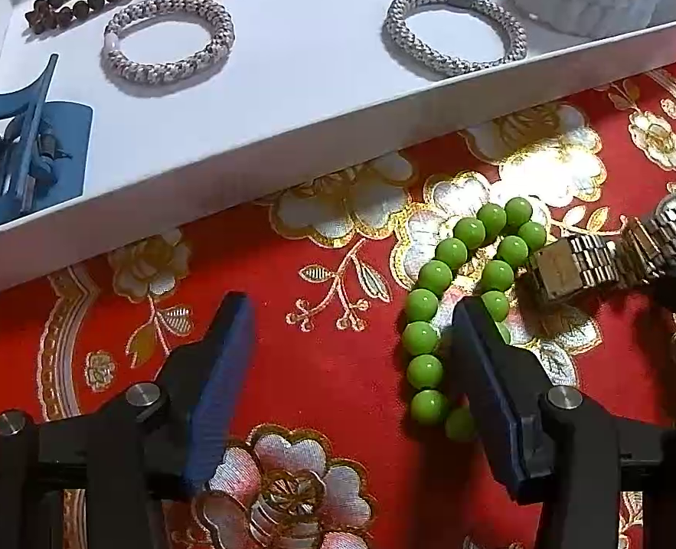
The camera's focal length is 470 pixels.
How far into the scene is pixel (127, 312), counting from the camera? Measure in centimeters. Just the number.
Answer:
13.3
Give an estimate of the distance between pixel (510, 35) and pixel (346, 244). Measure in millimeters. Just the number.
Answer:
114
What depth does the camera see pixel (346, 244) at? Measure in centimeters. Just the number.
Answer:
14.1
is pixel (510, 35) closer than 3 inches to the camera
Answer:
Nope.
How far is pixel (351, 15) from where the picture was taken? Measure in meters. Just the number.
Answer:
0.180
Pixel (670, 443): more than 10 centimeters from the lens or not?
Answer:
Nope.
